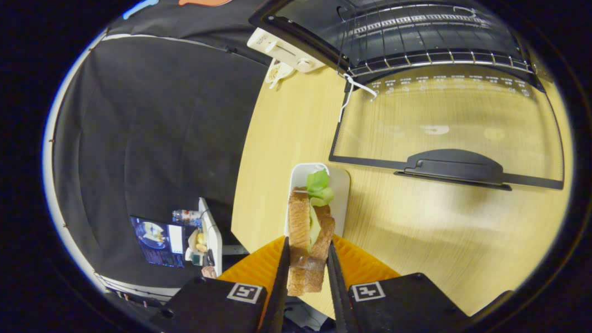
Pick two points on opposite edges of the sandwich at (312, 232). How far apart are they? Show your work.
True span ~ 3.2 cm
Edges: (288, 232), (333, 233)
Span in the image = sqrt((333 - 288)**2 + (233 - 232)**2) = 45 px
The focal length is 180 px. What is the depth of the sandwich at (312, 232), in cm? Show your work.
Distance from the camera = focal length * true span / span in the image = 180 * 3.2 / 45 = 12.8 cm
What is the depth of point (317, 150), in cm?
28.7
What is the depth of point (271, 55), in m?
0.271
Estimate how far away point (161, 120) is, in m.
0.664
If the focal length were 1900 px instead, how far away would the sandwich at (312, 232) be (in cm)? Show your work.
Distance from the camera = focal length * true span / span in the image = 1900 * 3.2 / 45 = 135.1 cm
